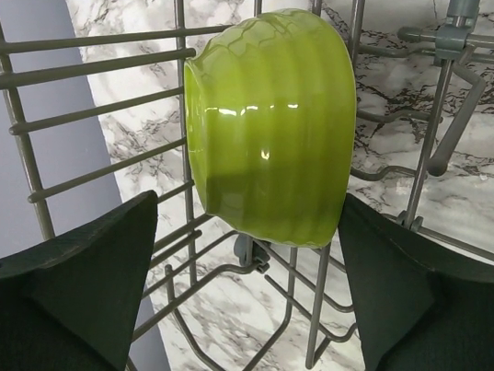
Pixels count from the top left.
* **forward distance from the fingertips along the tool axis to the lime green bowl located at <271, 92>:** 0.01 meters
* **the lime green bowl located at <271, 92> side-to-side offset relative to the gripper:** right 0.01 meters
